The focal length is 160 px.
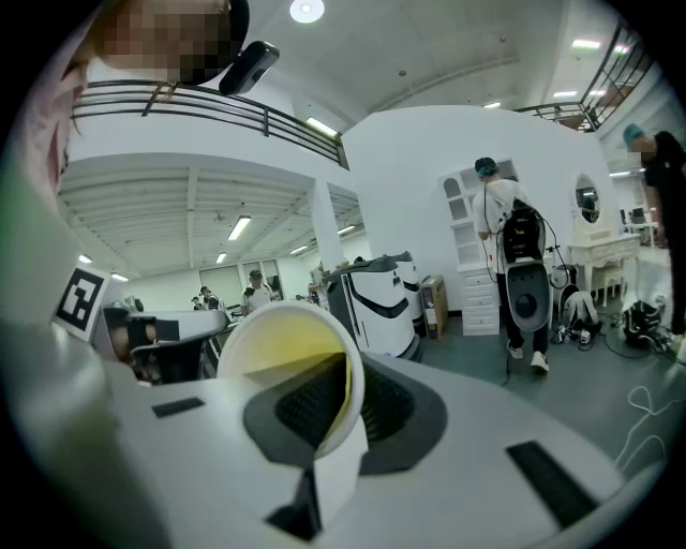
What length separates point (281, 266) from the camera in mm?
5129

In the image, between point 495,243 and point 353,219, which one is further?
point 353,219

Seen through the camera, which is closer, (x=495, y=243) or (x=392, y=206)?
(x=495, y=243)

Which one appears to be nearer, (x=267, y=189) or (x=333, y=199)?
(x=267, y=189)

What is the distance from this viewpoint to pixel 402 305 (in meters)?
1.349

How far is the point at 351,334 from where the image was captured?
137.1 cm

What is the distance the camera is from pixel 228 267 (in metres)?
4.756

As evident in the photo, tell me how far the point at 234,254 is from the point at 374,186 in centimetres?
468.0

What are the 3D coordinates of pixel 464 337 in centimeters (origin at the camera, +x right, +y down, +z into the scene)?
(123.4, 70.2, 145.9)

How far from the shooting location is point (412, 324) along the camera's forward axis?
57.23 inches

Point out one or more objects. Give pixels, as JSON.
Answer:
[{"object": "cup", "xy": [287, 346]}]

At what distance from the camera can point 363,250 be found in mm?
5403

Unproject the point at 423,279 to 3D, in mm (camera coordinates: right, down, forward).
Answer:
(989, 95, 2055)

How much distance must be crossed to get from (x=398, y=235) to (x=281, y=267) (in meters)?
4.126

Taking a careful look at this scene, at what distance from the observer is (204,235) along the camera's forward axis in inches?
111.31

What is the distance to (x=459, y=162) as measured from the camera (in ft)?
5.331

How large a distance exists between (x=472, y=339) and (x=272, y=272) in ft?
17.824

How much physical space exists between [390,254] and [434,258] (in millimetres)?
673
